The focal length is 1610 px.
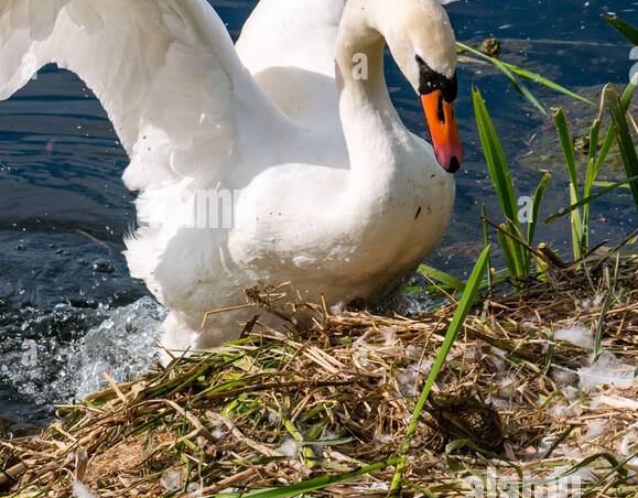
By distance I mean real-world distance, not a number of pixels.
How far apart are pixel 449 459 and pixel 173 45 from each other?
2.34m

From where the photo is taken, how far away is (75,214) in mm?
8382

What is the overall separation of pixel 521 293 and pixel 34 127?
4.37 metres

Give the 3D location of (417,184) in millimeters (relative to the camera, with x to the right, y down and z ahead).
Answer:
(344, -227, 5740)

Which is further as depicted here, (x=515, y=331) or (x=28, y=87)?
(x=28, y=87)

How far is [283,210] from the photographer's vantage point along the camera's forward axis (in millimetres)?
5954

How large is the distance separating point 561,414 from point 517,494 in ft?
2.20

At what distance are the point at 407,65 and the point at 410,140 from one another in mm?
442

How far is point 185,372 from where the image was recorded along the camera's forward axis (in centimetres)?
512

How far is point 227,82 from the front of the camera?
20.4ft

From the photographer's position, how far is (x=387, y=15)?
5544 mm

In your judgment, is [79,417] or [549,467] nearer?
[549,467]

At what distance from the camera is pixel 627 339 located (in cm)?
520

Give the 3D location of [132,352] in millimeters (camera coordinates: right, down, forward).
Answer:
(-843, 467, 7262)

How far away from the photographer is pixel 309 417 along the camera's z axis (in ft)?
15.7

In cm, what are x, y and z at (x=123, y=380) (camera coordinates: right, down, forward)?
(-84, 57, 694)

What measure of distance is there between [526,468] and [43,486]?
1494mm

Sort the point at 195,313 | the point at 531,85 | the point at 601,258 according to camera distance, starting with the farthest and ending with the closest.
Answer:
the point at 531,85 > the point at 195,313 > the point at 601,258

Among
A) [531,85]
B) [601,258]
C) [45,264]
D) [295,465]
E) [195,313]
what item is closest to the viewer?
[295,465]

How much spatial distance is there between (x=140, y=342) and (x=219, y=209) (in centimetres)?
132

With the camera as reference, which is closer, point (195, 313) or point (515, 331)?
point (515, 331)

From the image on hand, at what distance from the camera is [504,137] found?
9110 mm

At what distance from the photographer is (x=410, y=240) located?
5.82m
